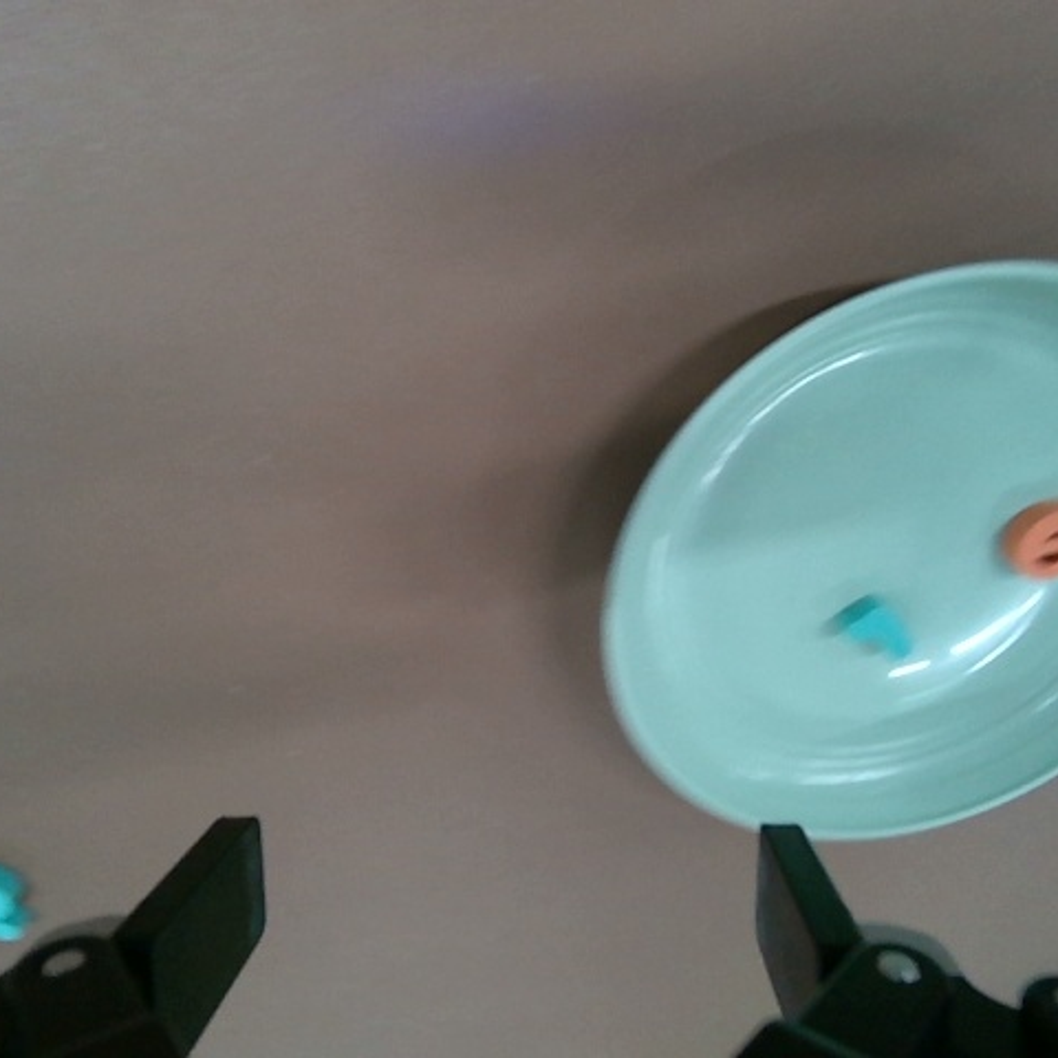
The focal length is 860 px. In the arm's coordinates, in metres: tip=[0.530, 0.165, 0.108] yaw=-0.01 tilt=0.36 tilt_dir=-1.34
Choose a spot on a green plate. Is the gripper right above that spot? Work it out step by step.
Green plate: at (787, 486)
Going straight down, the gripper lands at: (501, 563)
Offset right in the picture: about 0.088 m
Offset up in the picture: about 0.024 m
Picture right, in the arm's axes = (cos(yaw), sin(yaw)) = (cos(-0.01), sin(-0.01)) = (1.000, -0.010)
Picture up, in the arm's axes = (-sin(yaw), cos(yaw)) = (0.010, 1.000)
Move = offset right * picture right + offset up * picture up = 0.088 * (1.000, -0.010) + 0.024 * (0.010, 1.000) = (0.088, 0.023) m
Goal = tip + move = (0.530, 0.165) + (0.088, 0.023) = (0.618, 0.188) m
Length of the move = sqrt(0.088^2 + 0.023^2) = 0.091 m
Lined up (within 0.02 m)? 0.091 >= 0.02, so no
